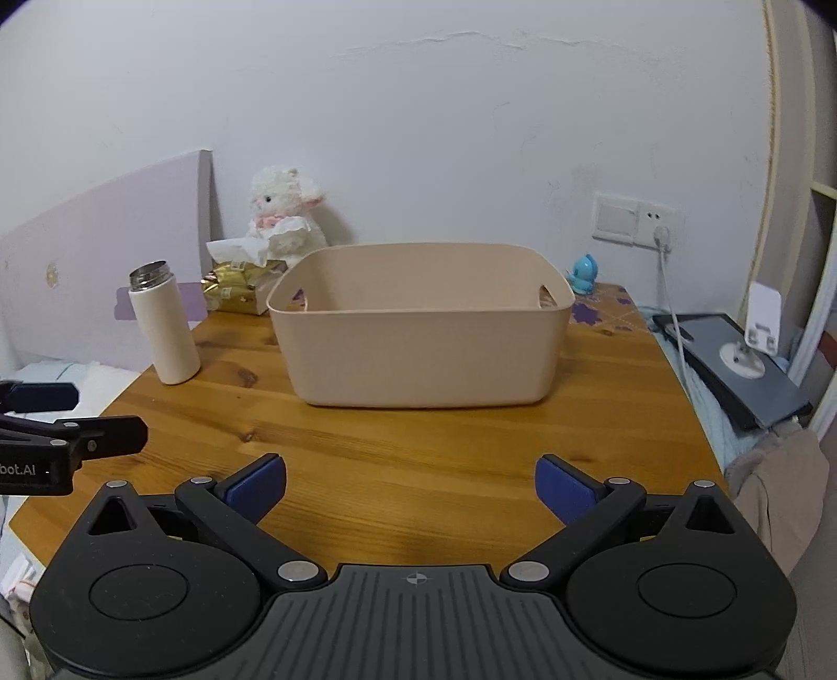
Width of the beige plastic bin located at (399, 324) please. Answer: about 27.1 centimetres
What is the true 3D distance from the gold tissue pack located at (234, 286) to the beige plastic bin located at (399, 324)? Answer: about 41.4 centimetres
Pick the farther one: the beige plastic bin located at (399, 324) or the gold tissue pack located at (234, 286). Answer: the gold tissue pack
